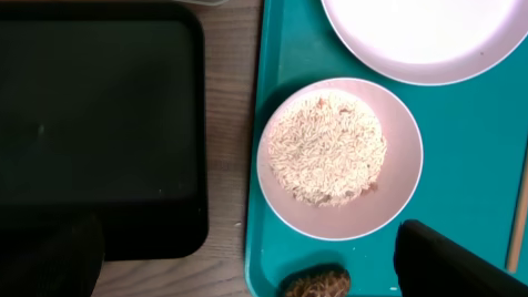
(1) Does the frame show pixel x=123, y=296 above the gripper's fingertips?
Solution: No.
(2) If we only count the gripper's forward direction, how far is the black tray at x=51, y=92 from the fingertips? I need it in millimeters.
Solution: Something like 183 millimeters.
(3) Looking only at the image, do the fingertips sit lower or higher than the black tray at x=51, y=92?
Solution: The fingertips are lower in the image.
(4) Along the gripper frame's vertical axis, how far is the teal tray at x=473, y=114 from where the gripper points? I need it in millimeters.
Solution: The up/down move of the end effector in its own frame that lines it up with the teal tray at x=473, y=114 is 69 millimeters down.
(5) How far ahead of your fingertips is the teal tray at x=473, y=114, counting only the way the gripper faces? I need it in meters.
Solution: 0.203 meters.
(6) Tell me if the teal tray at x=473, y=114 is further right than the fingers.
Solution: Yes
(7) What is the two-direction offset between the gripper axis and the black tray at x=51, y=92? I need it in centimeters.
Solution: The gripper should go 15.4 centimeters to the left and 4.0 centimeters down.
